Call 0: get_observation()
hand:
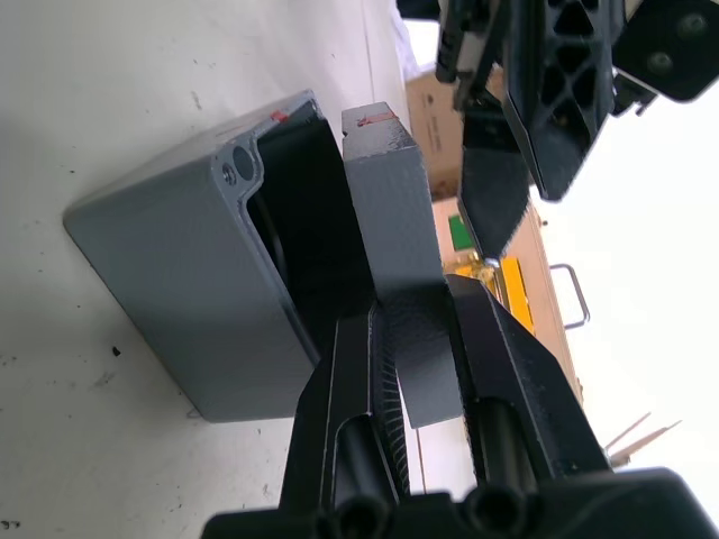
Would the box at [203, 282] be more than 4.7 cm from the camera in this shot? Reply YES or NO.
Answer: YES
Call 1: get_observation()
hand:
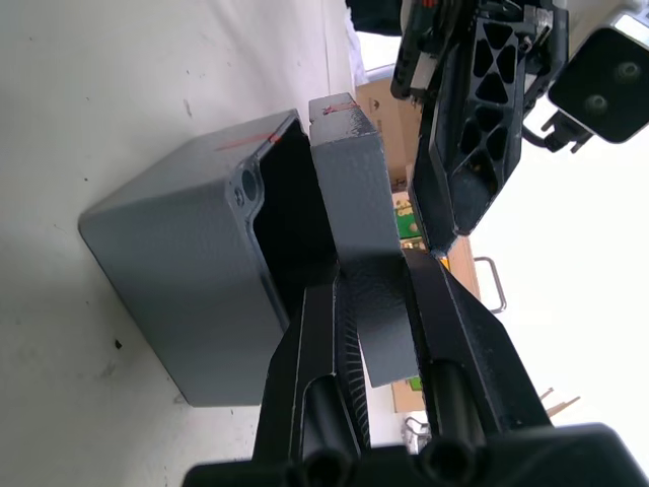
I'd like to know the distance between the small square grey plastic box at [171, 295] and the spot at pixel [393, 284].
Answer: Approximately 5.7 cm
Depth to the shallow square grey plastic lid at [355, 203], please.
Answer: Approximately 9.0 cm
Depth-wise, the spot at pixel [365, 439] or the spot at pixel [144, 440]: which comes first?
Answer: The spot at pixel [365, 439]
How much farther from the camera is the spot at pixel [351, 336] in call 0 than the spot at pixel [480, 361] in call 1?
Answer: 2.2 cm
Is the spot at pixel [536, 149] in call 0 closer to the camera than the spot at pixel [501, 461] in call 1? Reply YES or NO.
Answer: NO
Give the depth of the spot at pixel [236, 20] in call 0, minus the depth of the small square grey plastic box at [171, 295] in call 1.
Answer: 8.5 cm
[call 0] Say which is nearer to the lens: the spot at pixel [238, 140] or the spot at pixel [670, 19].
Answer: The spot at pixel [238, 140]
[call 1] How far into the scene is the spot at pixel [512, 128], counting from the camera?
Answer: Approximately 11.9 cm
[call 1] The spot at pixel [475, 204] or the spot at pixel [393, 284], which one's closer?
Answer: The spot at pixel [393, 284]
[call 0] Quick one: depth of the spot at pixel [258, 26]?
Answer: Approximately 20.8 cm
